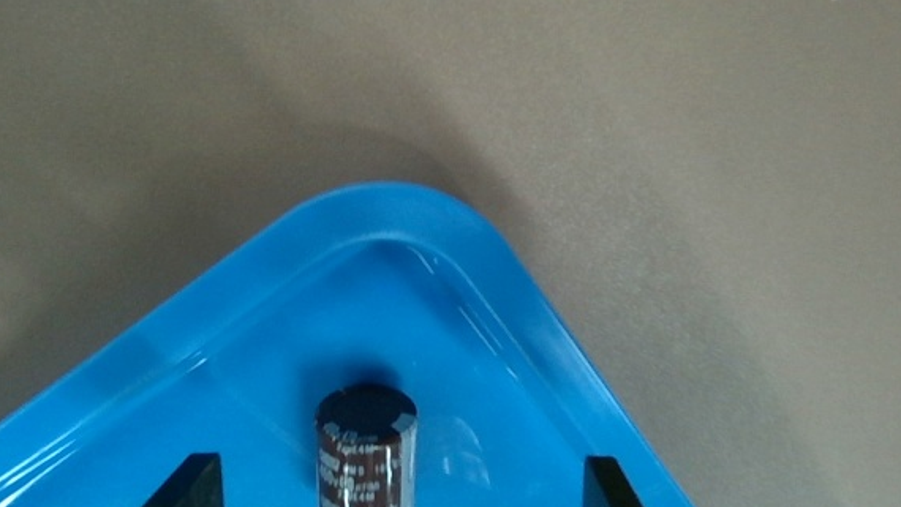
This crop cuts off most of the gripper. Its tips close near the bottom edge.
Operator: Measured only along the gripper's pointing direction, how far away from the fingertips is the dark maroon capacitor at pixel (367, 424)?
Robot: The dark maroon capacitor at pixel (367, 424): 0.009 m.
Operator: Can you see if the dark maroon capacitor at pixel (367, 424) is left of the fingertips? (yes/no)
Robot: yes
